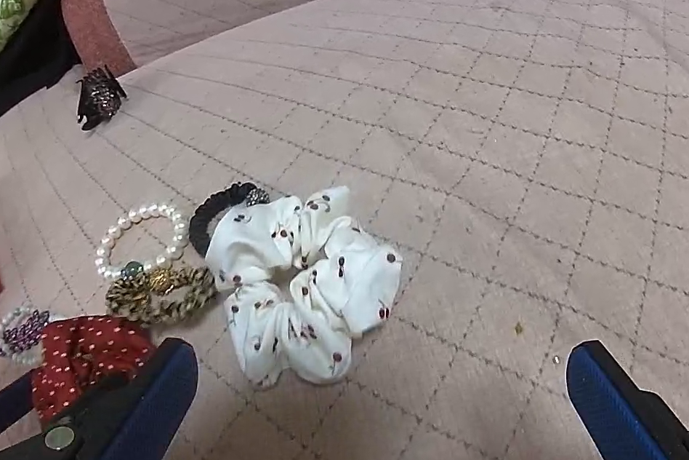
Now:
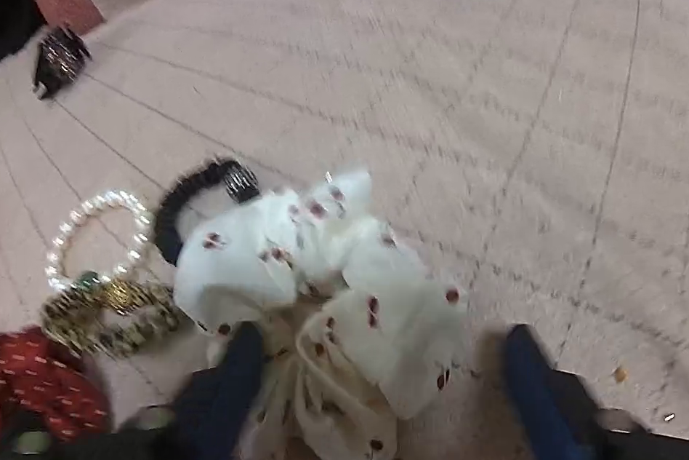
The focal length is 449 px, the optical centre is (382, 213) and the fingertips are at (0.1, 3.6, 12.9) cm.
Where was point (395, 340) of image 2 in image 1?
[352, 283]
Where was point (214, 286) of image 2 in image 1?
[236, 244]
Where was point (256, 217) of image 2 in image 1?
[270, 212]
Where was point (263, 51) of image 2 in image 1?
[277, 103]
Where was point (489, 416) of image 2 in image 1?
[424, 352]
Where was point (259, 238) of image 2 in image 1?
[272, 222]
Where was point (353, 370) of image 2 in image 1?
[325, 304]
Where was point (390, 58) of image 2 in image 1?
[373, 112]
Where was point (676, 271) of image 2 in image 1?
[569, 260]
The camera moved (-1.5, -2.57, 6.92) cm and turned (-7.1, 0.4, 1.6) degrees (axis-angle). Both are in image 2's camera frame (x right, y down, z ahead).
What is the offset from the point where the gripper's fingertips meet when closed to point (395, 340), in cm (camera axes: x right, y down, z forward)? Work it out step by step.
In image 1: (352, 283)
Lens distortion: small
Corrected for the turn = (352, 283) rotated by (7.1, -0.4, -1.6) degrees = (350, 228)
Parallax in y = 228 - 340 = -112 px
Pixels from centre = 228 - 213 = 15 px
Depth = (focal length * move down - pixels from centre * move ahead) / parallax = (449 * (-2.57) - 15 * 6.92) / (-112) = (-1153.93 - 103.8) / (-112) = -1257.73 / (-112) = 11.2 cm
Right of the camera = (x - centre x) * depth / focal length = (395 - 382) * 11.2 / 449 = 0.3 cm
Down from the camera = (y - centre y) * depth / focal length = (340 - 213) * 11.2 / 449 = 3.2 cm
From the fingertips = (right, down, depth) - fingertips = (0.3, 3.2, 11.2) - (0.1, 3.6, 12.9) = (0.2, -0.4, -1.7) cm
Is that point where the fingertips would close? yes
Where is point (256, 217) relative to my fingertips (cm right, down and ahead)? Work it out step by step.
In image 1: (270, 212)
Lens distortion: small
Corrected for the turn = (270, 212) rotated by (7.1, -0.4, -1.6) degrees = (265, 159)
Parallax in y = 159 - 217 = -58 px
Pixels from centre = 159 - 213 = -54 px
Depth = (focal length * move down - pixels from centre * move ahead) / parallax = (449 * (-2.57) - (-54) * 6.92) / (-58) = (-1153.93 - (-373.68)) / (-58) = -780.25 / (-58) = 13.5 cm
Right of the camera = (x - centre x) * depth / focal length = (256 - 382) * 13.5 / 449 = -3.8 cm
Down from the camera = (y - centre y) * depth / focal length = (217 - 213) * 13.5 / 449 = 0.1 cm
From the fingertips = (right, down, depth) - fingertips = (-3.8, 0.1, 13.5) - (0.1, 3.6, 12.9) = (-3.9, -3.5, 0.6) cm
Is that point where the fingertips would close? no
